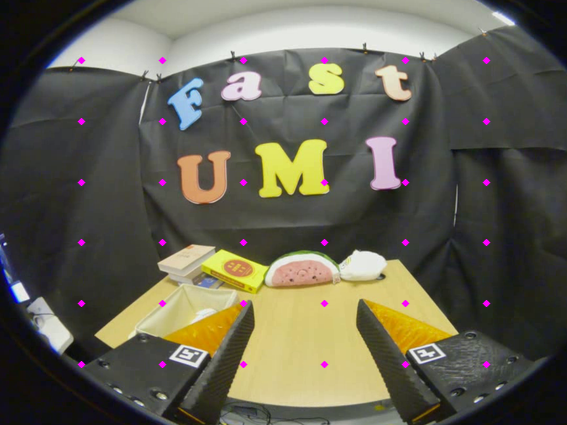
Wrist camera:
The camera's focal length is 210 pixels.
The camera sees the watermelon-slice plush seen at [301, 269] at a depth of 79.2cm.
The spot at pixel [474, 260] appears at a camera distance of 74.3cm.
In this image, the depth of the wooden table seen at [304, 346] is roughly 44.4cm.
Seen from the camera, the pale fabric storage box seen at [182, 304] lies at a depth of 54.5cm.
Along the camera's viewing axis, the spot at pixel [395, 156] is 94.5cm out.
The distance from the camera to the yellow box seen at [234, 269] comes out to 83.4cm.
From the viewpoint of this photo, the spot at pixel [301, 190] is 106.6cm away.
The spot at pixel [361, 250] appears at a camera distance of 105.1cm.
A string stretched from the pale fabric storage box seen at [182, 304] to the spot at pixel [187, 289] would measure 6.3cm.
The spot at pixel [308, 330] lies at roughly 51.0cm from the camera.
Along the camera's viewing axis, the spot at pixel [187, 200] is 117.8cm out.
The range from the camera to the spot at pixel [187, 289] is 57.1cm.
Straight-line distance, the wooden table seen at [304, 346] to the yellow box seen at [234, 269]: 47.9cm.
